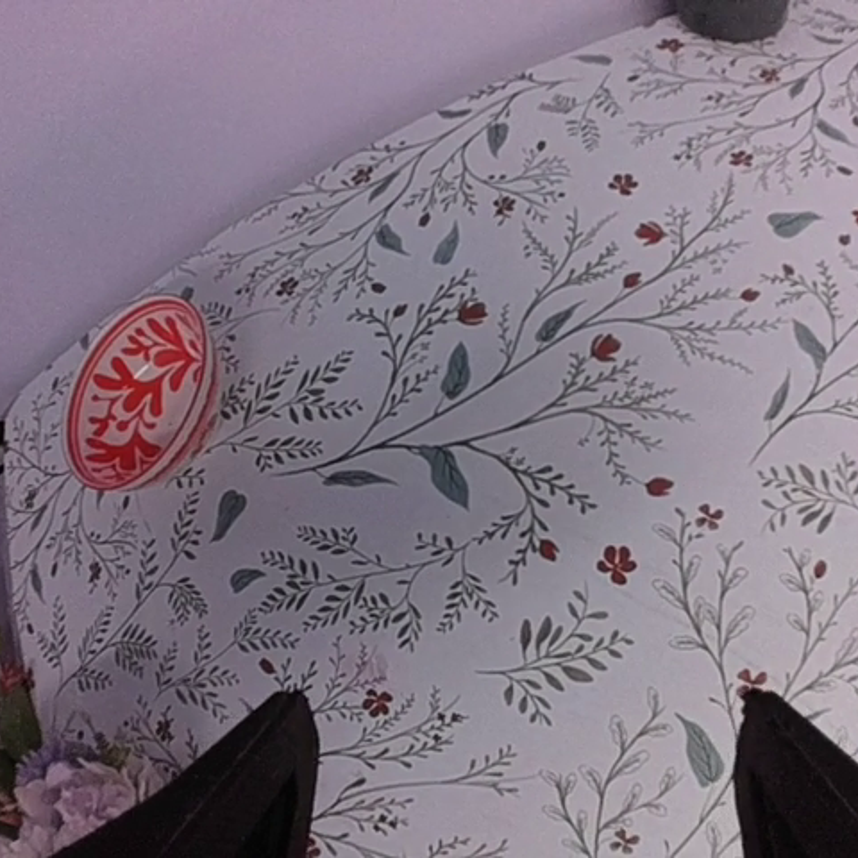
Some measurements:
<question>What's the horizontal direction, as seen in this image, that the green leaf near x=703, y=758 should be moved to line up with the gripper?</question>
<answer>left</answer>
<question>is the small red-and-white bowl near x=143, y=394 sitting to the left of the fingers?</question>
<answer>yes</answer>
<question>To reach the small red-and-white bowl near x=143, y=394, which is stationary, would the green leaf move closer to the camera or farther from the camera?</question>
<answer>farther</answer>
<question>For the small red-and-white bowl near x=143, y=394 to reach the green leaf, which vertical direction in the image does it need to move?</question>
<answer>down</answer>
